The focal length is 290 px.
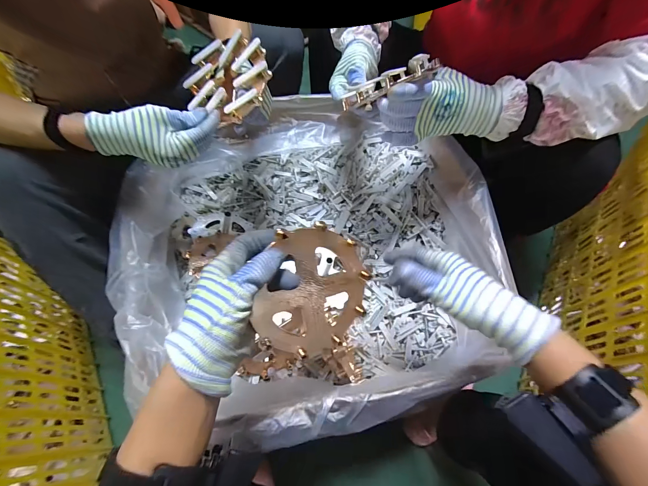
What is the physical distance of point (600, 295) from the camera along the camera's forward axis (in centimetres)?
53.0

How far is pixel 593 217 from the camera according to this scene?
65.5cm

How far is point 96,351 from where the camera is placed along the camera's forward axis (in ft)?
2.37

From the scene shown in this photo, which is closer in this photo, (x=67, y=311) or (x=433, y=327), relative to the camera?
(x=433, y=327)

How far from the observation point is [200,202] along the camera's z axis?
26.19 inches

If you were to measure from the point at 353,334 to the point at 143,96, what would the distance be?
736mm

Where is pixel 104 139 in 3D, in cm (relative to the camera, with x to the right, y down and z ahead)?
(-29.7, -14.0, 38.7)

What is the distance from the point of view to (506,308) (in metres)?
0.27

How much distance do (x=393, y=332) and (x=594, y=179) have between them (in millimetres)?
397

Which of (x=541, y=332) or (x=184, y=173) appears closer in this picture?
(x=541, y=332)

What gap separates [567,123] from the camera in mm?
385

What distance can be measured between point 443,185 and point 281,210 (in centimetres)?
34.7

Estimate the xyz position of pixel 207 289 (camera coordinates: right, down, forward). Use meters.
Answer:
(-0.091, 0.036, 0.221)

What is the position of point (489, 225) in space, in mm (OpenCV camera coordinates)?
(261, -28, 451)

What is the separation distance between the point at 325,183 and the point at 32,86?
0.67 meters

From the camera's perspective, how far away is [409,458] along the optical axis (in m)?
0.61

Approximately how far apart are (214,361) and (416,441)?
57.2 centimetres

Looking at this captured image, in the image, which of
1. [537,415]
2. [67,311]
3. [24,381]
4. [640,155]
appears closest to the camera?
[537,415]

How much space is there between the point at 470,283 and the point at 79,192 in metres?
0.60

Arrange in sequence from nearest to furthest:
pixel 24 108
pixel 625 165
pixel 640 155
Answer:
pixel 24 108, pixel 640 155, pixel 625 165

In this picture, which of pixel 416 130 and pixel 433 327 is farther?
pixel 433 327

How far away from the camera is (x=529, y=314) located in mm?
256

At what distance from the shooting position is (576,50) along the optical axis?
428 mm
